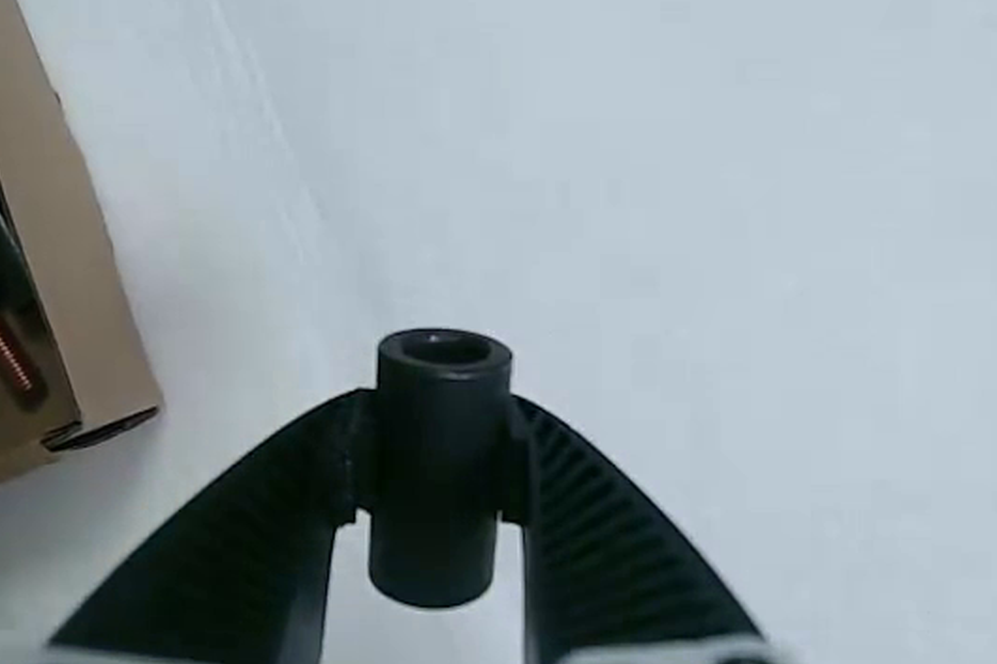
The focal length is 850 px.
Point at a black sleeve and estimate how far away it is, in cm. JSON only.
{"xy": [439, 373], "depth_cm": 12.4}
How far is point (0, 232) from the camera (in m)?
0.24
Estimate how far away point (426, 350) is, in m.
0.14
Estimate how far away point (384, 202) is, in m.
0.25
